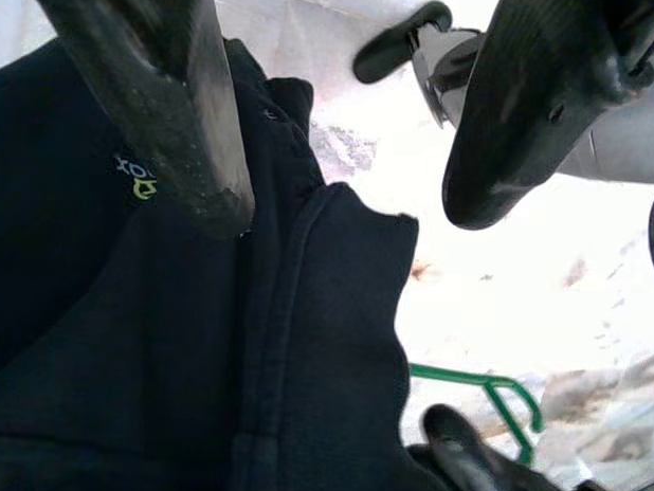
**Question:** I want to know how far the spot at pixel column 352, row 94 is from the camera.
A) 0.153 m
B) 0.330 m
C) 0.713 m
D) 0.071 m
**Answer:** C) 0.713 m

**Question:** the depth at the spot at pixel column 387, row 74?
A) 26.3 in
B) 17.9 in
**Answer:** A) 26.3 in

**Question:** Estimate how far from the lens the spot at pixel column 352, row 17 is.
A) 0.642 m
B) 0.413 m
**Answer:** A) 0.642 m

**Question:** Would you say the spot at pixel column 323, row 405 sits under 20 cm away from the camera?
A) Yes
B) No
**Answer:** A) Yes

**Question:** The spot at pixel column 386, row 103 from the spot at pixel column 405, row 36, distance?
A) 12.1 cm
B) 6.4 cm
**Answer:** A) 12.1 cm

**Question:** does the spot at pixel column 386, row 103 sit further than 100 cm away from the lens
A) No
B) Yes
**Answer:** A) No

